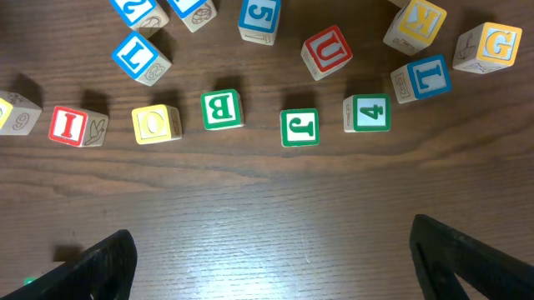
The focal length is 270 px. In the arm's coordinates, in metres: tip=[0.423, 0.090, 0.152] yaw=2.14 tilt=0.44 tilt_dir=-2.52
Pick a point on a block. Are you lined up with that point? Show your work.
Block: pixel (488, 44)
Spot straight below the gripper: (269, 188)
Error right in the picture ≈ 0.173 m
Error up in the picture ≈ 0.121 m
Picture right, in the arm's axes = (cos(yaw), sin(yaw)) = (cos(2.14), sin(2.14)) = (-0.539, 0.842)
Picture up, in the arm's axes = (-sin(yaw), cos(yaw)) = (-0.842, -0.539)
Move = error right * picture right + error up * picture up = 0.173 * (-0.539, 0.842) + 0.121 * (-0.842, -0.539) = (-0.195, 0.080) m
Goal = tip + move = (0.423, 0.090) + (-0.195, 0.080) = (0.228, 0.170) m
Distance to move = sqrt((-0.195)^2 + 0.080^2) = 0.211 m
Lined up (within 0.02 m)? 0.211 >= 0.02, so no
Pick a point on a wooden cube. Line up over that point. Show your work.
Wooden cube: pixel (78, 125)
Spot straight below the gripper: (269, 188)
Error right in the picture ≈ -0.160 m
Error up in the picture ≈ 0.055 m
Picture right, in the arm's axes = (cos(yaw), sin(yaw)) = (cos(2.14), sin(2.14)) = (-0.539, 0.842)
Picture up, in the arm's axes = (-sin(yaw), cos(yaw)) = (-0.842, -0.539)
Move = error right * picture right + error up * picture up = -0.160 * (-0.539, 0.842) + 0.055 * (-0.842, -0.539) = (0.040, -0.164) m
Goal = tip + move = (0.423, 0.090) + (0.040, -0.164) = (0.463, -0.074) m
Distance to move = sqrt(0.040^2 + (-0.164)^2) = 0.169 m
Lined up before moving (within 0.02 m)? 0.169 >= 0.02, so no
